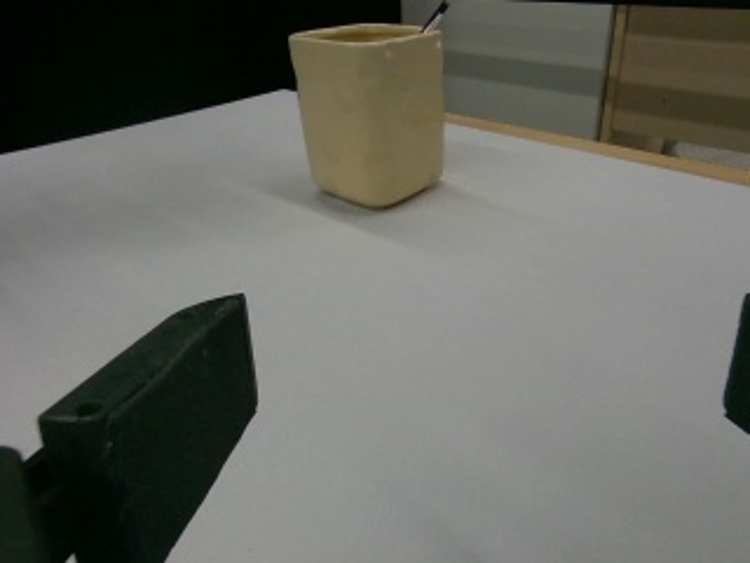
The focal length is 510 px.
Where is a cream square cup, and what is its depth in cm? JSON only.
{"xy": [366, 64], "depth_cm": 30.1}
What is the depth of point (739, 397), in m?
0.091
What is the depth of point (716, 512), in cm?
16.2
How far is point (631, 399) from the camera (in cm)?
20.5
